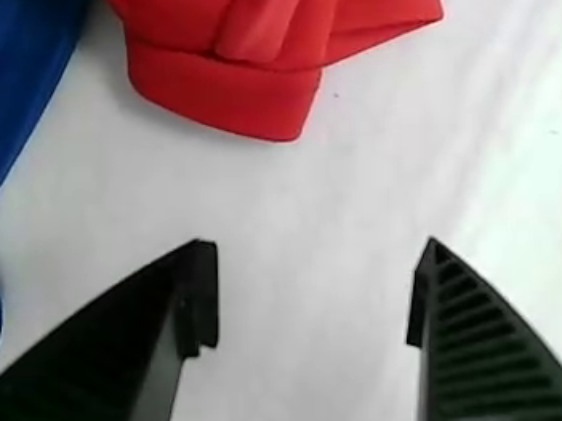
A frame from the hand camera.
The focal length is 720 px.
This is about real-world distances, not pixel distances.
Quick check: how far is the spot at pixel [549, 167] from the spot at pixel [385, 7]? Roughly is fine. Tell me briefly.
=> Straight line: 2 inches.
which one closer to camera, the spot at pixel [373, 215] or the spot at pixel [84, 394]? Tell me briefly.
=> That's the spot at pixel [84, 394].
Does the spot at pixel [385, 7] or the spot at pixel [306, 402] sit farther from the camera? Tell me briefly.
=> The spot at pixel [306, 402] is farther.
